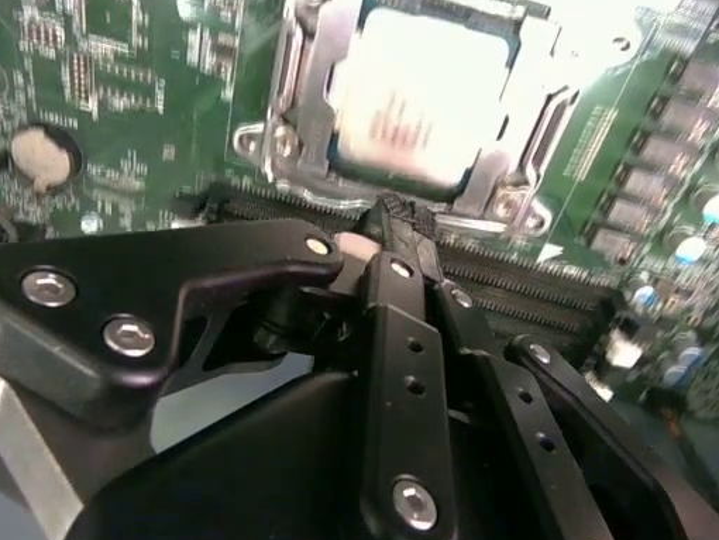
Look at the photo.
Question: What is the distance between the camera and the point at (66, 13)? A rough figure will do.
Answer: It's roughly 16 cm from the lens.

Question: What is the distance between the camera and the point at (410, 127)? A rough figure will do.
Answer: It's roughly 16 cm from the lens.

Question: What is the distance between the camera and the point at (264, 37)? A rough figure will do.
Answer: It's roughly 16 cm from the lens.

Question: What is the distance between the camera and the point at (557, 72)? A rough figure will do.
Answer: It's roughly 15 cm from the lens.

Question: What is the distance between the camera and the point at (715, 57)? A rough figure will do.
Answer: It's roughly 14 cm from the lens.

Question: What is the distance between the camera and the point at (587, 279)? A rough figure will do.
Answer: It's roughly 19 cm from the lens.

